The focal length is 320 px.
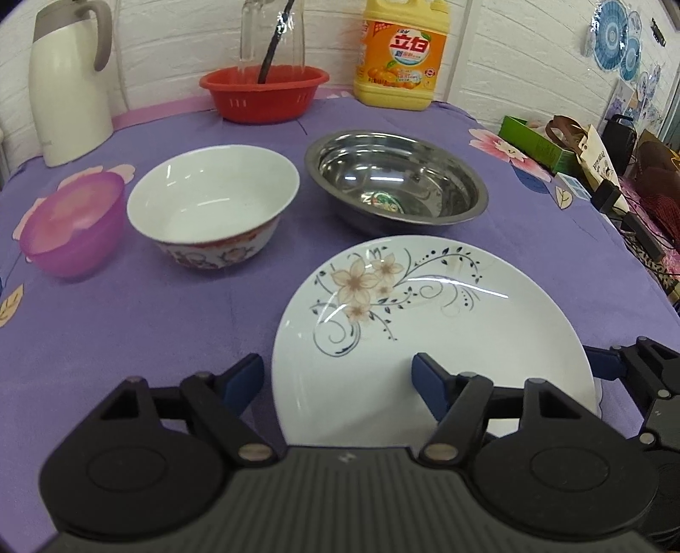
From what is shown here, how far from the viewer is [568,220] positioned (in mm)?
314

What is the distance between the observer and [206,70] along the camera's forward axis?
0.400 metres

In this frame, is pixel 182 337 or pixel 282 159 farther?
pixel 282 159

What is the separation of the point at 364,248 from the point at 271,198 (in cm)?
7.7

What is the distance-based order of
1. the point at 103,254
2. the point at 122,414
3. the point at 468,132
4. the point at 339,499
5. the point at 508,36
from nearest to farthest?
the point at 339,499
the point at 122,414
the point at 103,254
the point at 468,132
the point at 508,36

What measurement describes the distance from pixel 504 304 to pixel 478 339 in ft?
0.101

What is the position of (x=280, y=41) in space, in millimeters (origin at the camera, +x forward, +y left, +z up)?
(318, 92, 314)

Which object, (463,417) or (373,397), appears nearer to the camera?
(463,417)

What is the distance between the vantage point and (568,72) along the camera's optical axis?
0.619 m

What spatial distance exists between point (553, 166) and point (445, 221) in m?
0.644

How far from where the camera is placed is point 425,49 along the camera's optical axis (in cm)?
40.2

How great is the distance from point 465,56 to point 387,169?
523 millimetres

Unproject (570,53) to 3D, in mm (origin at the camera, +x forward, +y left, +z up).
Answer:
(568, -642, 671)

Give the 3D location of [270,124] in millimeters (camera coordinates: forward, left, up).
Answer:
(370, 105, 208)

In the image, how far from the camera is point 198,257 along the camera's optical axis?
160 millimetres

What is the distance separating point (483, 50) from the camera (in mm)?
527

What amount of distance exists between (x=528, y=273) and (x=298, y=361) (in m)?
0.202

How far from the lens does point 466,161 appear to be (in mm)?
361

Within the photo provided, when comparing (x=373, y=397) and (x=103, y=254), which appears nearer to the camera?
(x=373, y=397)

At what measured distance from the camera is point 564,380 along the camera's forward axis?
0.486 ft

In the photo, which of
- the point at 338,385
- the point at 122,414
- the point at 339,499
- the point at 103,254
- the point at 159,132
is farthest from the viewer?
the point at 159,132

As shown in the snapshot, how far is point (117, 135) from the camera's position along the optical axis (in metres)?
0.339

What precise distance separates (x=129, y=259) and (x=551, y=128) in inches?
34.48
